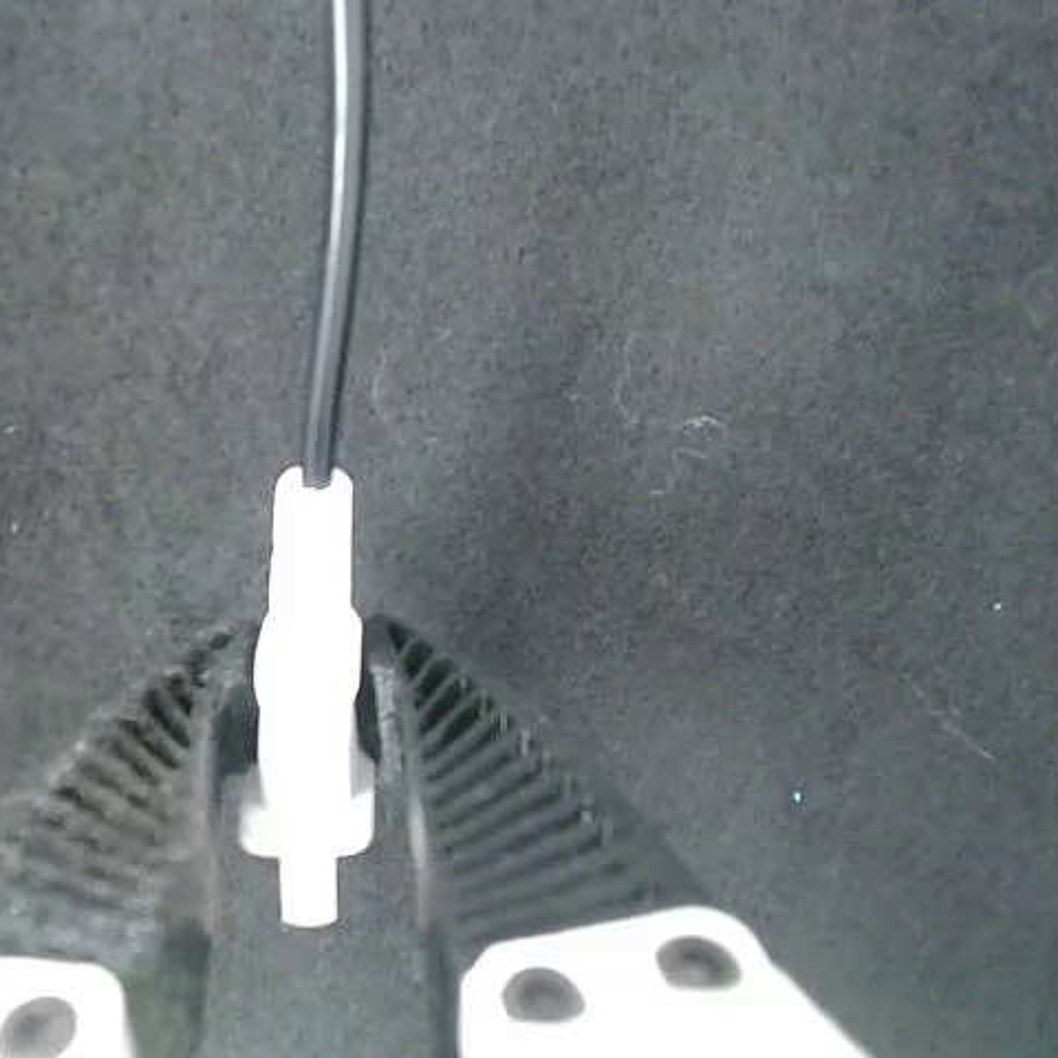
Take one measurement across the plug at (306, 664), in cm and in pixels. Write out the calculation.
Actual span ≈ 5.5 cm
Endpoints: (306, 483), (306, 926)
Span in the image = 926 - 483 = 443 px
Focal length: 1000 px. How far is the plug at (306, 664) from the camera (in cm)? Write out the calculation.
Distance = focal length × actual span / span in the image = 1000 × 5.5 / 443 = 12.4 cm
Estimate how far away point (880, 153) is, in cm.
14.3
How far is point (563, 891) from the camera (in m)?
0.085
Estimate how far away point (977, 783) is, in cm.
15.5
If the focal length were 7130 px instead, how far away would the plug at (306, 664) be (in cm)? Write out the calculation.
Distance = focal length × actual span / span in the image = 7130 × 5.5 / 443 = 88.5 cm
